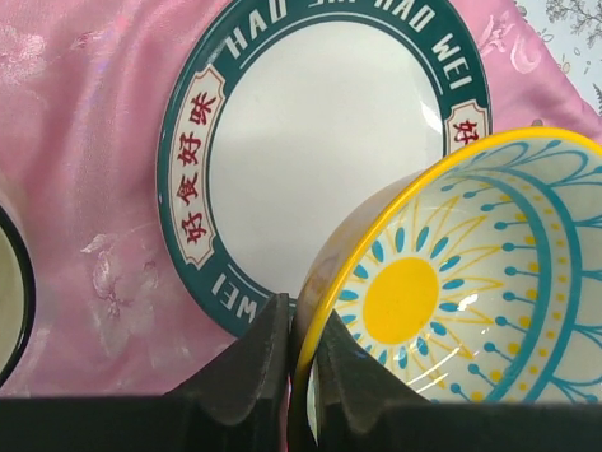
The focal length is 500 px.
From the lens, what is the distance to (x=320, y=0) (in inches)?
9.02

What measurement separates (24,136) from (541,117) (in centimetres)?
31.7

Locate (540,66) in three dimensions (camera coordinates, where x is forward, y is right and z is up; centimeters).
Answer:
(31.9, 15.2, 10.1)

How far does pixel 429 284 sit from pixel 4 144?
0.17 m

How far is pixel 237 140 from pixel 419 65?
11.2 cm

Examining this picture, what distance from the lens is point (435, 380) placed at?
6.91 inches

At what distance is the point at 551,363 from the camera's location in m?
0.17

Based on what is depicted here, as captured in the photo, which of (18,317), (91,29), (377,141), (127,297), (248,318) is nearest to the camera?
(18,317)

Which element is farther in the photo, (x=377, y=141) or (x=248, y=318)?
(x=377, y=141)

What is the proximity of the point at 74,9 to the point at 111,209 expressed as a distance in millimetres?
78

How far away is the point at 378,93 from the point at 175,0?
113 mm

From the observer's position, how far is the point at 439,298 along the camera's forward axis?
17.4 cm

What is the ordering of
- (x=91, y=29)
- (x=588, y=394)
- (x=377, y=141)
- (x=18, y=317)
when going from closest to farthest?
(x=18, y=317) < (x=588, y=394) < (x=91, y=29) < (x=377, y=141)

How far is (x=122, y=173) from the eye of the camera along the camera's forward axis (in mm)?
212

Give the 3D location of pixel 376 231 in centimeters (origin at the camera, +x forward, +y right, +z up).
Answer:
(10.8, 1.6, -0.1)

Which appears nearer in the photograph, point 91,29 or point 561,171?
point 561,171

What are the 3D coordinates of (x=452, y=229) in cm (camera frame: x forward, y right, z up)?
(16.4, 5.0, -0.1)

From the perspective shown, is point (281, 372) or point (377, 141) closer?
point (281, 372)

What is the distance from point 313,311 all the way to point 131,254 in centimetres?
14.1

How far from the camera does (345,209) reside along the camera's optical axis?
0.914 ft

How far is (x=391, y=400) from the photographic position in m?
0.08

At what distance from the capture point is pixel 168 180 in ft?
0.69

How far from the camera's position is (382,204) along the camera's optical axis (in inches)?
4.58
